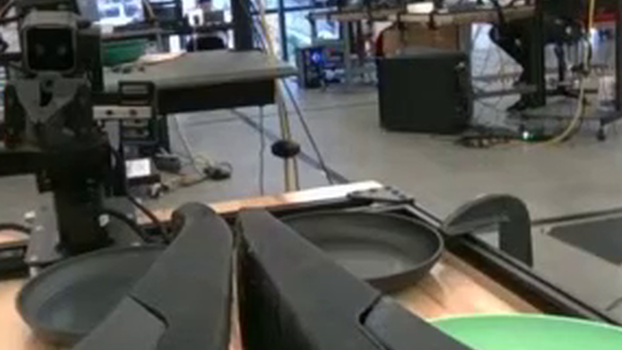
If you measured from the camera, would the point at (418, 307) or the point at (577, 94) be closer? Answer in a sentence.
The nearer one is the point at (418, 307).
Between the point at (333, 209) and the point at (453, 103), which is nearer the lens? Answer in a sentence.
The point at (333, 209) is closer to the camera.
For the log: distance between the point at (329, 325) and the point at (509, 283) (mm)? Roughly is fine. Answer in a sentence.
My estimate is 665 mm.
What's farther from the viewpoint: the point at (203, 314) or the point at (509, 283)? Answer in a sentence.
That would be the point at (509, 283).
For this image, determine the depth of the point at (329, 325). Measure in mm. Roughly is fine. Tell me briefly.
Roughly 74 mm.
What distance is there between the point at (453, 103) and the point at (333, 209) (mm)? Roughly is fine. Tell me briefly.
Straight line: 4328 mm.
